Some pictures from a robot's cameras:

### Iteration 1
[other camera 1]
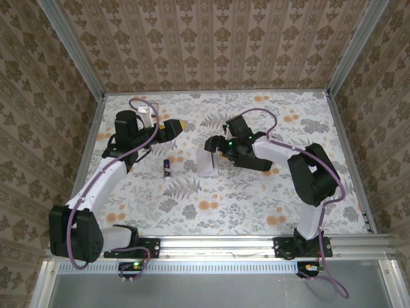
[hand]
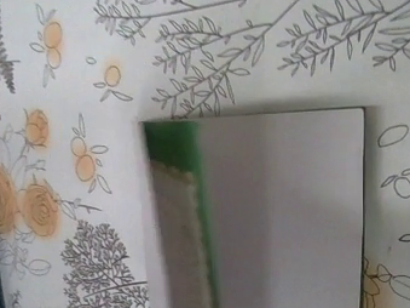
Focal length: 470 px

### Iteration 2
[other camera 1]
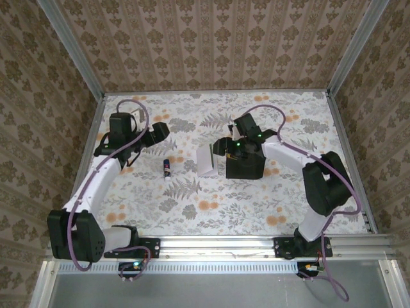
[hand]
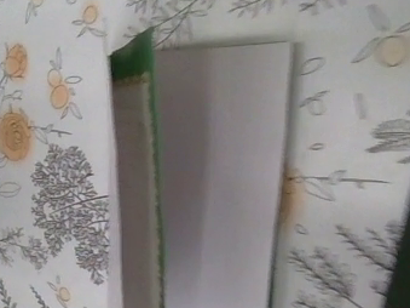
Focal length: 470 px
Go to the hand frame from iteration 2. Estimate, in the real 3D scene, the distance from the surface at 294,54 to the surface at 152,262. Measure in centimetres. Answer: approx 8.7 centimeters
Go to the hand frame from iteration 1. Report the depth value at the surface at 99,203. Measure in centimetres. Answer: Its depth is about 20.1 centimeters.
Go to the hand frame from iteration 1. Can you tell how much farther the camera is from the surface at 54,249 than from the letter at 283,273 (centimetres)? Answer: Around 7.1 centimeters, I think.
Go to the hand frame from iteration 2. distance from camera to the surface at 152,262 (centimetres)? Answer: Roughly 14.1 centimeters from the viewpoint.
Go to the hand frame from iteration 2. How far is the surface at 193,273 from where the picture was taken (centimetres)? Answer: It's 19.7 centimeters away.
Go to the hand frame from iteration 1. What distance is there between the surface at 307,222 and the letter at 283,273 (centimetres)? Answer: Around 1.9 centimeters.
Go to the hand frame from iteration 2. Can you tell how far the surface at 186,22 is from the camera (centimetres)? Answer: It's about 19.4 centimeters away.
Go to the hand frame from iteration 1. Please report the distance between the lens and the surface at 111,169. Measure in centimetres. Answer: It's roughly 19.4 centimeters from the lens.
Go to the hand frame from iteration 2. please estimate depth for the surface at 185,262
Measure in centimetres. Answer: 19.8 centimeters from the camera.
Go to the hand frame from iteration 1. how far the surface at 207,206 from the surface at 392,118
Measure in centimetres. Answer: The distance is about 6.7 centimeters.
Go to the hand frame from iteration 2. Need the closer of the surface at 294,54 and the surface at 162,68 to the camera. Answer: The nearer one is the surface at 294,54.
